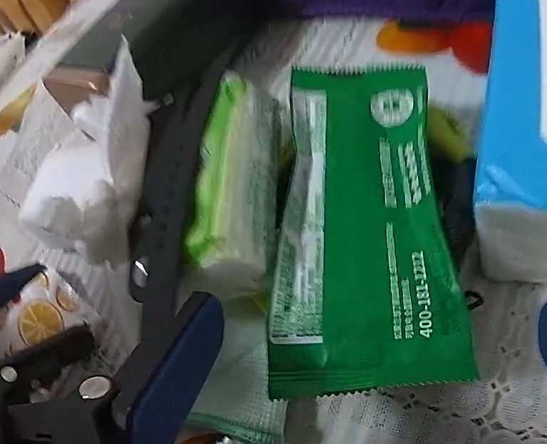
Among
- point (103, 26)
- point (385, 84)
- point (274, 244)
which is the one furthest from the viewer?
point (103, 26)

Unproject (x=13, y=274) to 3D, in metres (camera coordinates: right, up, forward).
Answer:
(-0.146, -0.031, 0.211)

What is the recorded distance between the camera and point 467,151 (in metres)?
0.149

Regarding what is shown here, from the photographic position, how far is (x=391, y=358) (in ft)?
0.353

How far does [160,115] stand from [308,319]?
0.118 metres

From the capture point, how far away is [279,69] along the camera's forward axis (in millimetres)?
247

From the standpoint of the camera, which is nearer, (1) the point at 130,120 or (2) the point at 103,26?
(1) the point at 130,120

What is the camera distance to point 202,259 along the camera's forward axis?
12.6 cm

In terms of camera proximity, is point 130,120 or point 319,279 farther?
point 130,120

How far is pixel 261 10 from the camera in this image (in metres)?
0.263

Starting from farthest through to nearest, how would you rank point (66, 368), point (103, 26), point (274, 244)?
point (103, 26) > point (66, 368) > point (274, 244)

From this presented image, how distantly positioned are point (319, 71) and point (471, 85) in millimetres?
80

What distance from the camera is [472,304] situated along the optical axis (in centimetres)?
13.8

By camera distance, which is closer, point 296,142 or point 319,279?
point 319,279

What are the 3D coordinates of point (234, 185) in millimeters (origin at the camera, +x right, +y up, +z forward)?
(-12, 11, 132)

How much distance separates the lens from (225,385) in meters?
0.154

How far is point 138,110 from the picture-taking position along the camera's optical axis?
0.603ft

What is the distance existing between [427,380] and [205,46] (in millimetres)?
210

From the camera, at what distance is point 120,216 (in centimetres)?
16.2

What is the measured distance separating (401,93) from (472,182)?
5.0 centimetres

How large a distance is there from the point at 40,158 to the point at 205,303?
0.259 meters

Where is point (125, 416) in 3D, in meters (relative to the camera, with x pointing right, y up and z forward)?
(-0.029, -0.036, 0.074)

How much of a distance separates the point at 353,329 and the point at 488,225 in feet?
0.153
